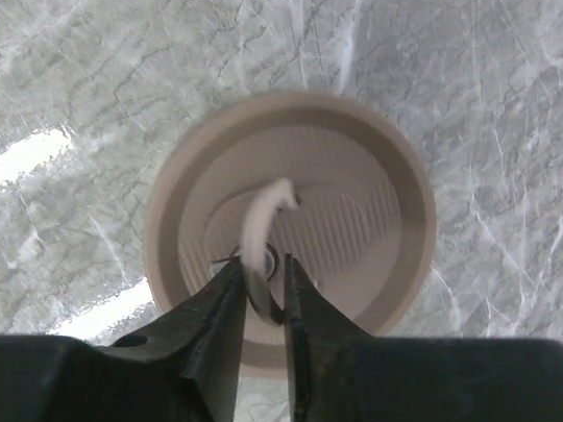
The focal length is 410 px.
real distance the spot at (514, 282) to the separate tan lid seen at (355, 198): 10 cm
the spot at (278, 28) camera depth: 15 cm
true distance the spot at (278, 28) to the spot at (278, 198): 6 cm
